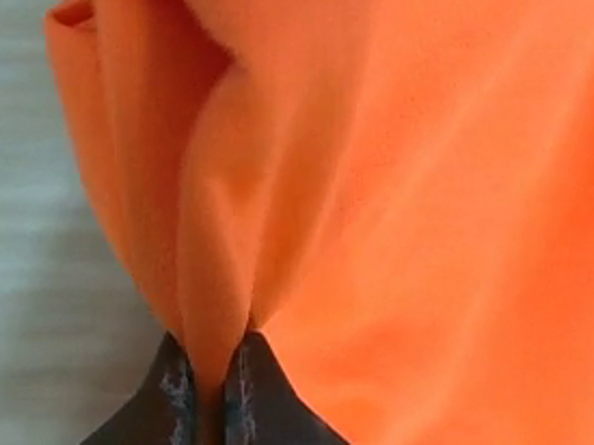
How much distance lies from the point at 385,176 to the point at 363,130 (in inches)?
0.56

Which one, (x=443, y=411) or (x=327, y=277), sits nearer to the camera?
(x=327, y=277)

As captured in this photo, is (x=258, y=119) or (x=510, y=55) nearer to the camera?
(x=258, y=119)

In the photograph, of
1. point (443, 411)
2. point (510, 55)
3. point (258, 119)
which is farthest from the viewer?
point (443, 411)

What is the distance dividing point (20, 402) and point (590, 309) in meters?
0.15

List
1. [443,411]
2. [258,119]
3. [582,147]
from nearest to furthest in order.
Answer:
[258,119], [582,147], [443,411]

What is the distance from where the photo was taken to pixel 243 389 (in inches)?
4.41

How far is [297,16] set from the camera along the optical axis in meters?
0.15

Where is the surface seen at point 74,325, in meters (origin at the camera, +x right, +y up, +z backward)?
(-0.056, -0.026, -0.208)

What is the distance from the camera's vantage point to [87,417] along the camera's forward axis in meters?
0.22

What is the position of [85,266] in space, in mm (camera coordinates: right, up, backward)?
(-51, -11, -202)

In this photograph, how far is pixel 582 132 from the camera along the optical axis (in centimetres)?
19.7

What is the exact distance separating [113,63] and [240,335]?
52mm

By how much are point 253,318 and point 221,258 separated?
1.9 centimetres

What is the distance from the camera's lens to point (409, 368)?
209 millimetres

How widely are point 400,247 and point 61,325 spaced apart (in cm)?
8.6

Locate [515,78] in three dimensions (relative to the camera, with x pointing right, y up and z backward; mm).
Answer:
(46, 30, -183)

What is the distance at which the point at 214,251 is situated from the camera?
0.444 ft

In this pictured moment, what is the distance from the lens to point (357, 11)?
0.15 metres

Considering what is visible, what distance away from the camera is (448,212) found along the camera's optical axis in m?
0.19

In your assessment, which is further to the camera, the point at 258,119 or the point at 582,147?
the point at 582,147

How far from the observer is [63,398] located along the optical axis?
0.712 ft
